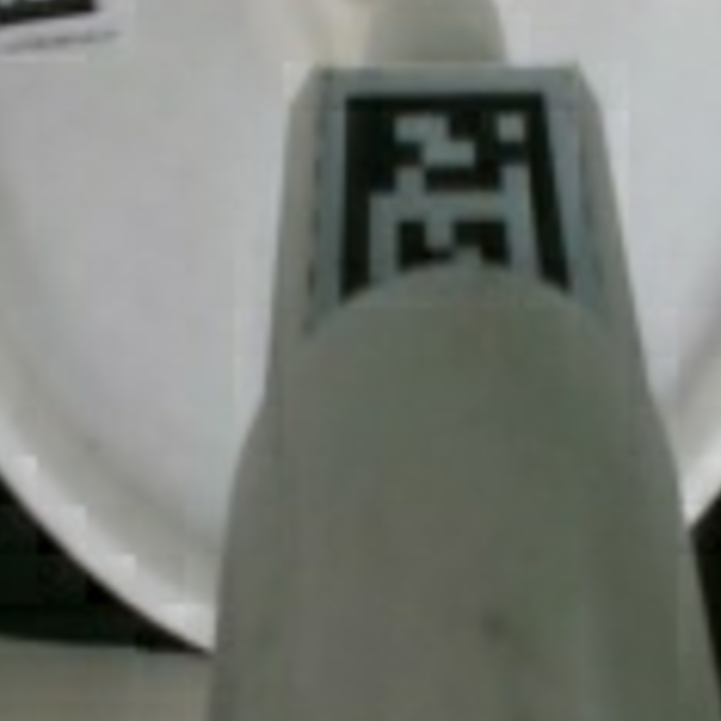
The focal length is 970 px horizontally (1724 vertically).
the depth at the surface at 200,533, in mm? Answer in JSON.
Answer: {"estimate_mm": 216}
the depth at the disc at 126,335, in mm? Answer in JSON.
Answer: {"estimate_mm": 206}
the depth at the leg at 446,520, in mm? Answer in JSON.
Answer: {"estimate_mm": 74}
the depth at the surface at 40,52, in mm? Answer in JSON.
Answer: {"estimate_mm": 188}
